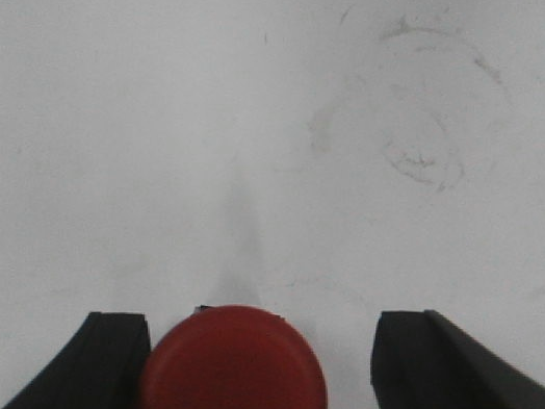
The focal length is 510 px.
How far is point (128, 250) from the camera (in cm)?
18.3
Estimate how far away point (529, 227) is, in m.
0.194
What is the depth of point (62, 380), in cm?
9.0
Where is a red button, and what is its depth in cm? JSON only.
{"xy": [232, 394], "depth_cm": 10.0}
